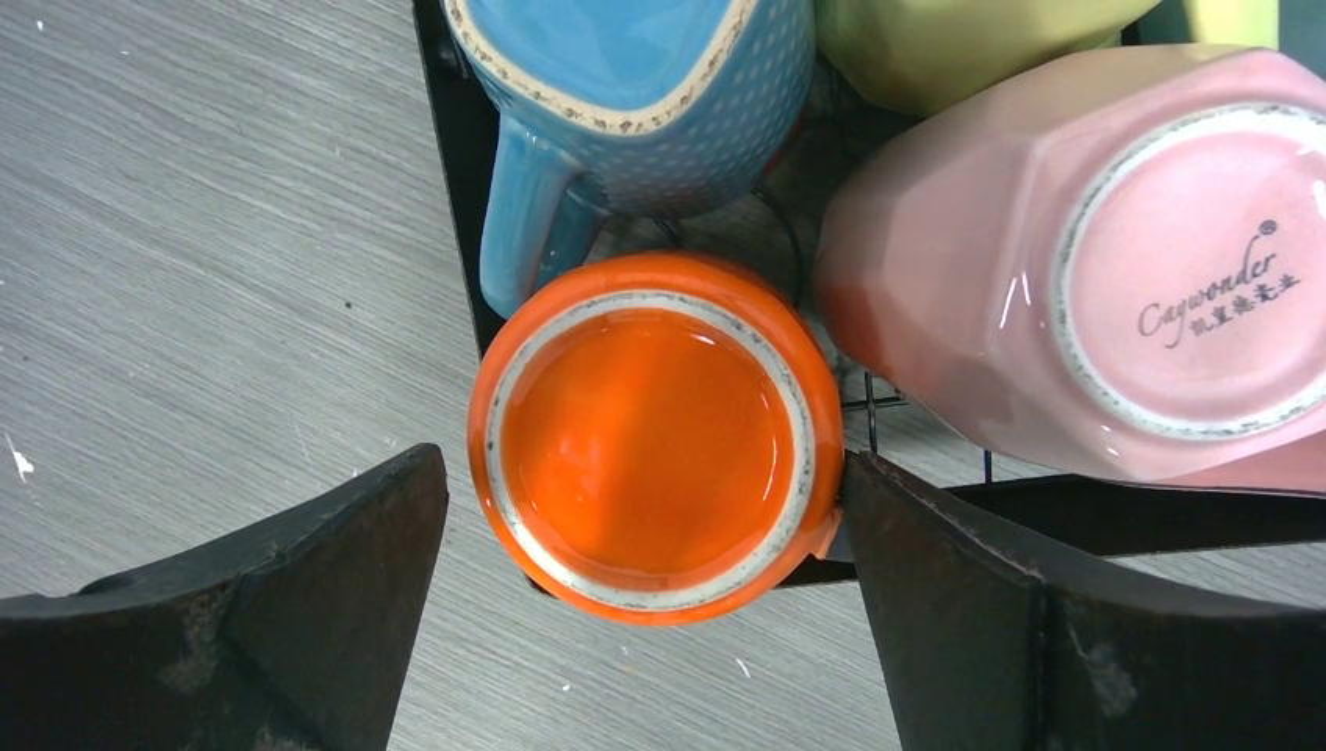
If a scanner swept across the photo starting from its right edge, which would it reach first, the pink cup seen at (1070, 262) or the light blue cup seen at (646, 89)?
The pink cup
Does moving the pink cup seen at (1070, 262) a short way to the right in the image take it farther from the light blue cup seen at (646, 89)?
Yes
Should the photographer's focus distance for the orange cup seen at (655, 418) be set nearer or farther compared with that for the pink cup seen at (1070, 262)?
Farther
